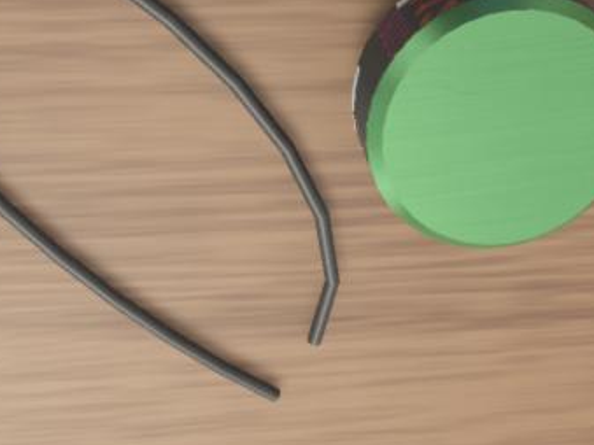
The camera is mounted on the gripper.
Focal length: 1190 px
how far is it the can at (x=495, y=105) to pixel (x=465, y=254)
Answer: about 8.1 centimetres
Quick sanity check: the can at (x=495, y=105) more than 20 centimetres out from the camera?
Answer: yes
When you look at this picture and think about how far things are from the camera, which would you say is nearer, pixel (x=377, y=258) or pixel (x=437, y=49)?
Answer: pixel (x=437, y=49)
